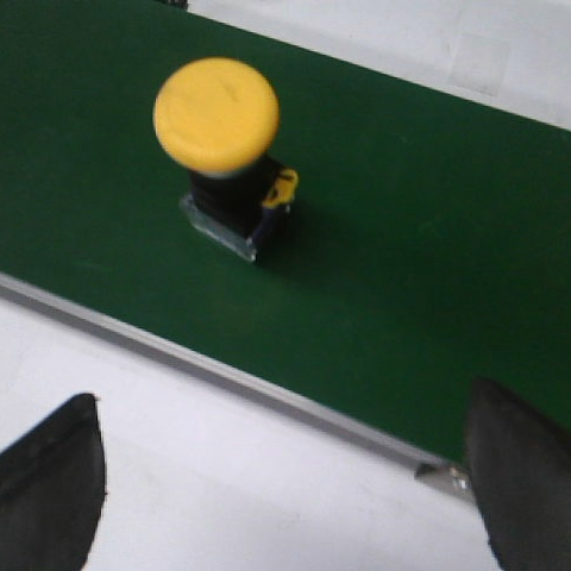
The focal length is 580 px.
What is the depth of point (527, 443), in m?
0.090
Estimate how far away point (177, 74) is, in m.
0.169
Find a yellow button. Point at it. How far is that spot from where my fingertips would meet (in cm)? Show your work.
Where the fingertips would meet: pixel (289, 431), depth ≈ 11.7 cm
Yellow button: pixel (217, 107), depth ≈ 16.5 cm
Forward = object depth − fingertip depth = 16.5 − 11.7 = 4.8 cm
Right of the fingertips ≈ -2.0 cm
Down from the fingertips ≈ -7.9 cm
Distance = √(forward² + right² + down²) = √(4.8² + (-2.0)² + (-7.9)²) = 9.5 cm
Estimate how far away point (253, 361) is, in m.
0.228
